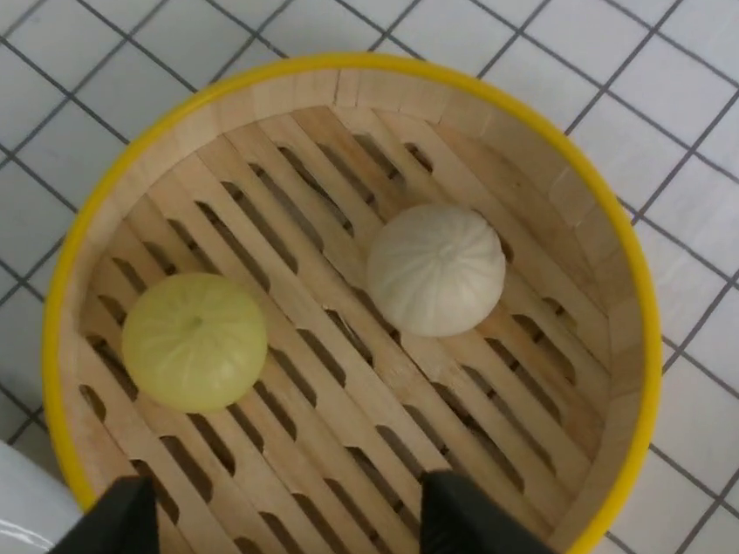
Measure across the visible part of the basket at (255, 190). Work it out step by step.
Real size ≈ 22.3 cm
Edge pixels: (44, 341), (659, 341)
Size in pixels = 659 − 44 = 615 px
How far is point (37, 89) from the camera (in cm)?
39.7
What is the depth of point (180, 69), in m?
0.39
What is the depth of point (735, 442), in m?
0.34
